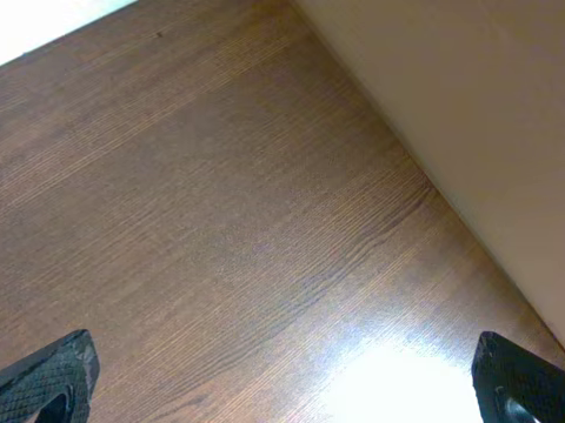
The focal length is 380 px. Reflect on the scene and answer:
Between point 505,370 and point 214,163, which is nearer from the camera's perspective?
point 505,370

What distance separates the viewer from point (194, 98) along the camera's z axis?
1.511 feet

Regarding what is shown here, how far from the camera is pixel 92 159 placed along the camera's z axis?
1.387ft

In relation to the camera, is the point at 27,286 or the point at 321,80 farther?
the point at 321,80

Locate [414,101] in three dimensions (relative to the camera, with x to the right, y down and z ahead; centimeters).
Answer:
(15.5, -12.9, 44.3)

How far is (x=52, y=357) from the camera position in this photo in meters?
0.078

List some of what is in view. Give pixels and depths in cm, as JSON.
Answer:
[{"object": "pale wall", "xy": [525, 140], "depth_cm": 35.2}]

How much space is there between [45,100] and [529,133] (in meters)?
0.502

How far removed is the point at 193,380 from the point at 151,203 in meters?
0.193

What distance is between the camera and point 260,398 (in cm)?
40.2

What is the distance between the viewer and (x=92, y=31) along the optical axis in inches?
17.89

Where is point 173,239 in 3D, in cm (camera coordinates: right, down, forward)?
(-11.9, 3.0, 42.0)

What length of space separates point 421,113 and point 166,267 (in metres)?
0.339

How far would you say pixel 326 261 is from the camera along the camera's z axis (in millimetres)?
447

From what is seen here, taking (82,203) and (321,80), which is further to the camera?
(321,80)

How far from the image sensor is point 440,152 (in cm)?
45.5

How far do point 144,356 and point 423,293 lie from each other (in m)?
0.324

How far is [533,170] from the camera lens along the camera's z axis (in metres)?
0.364
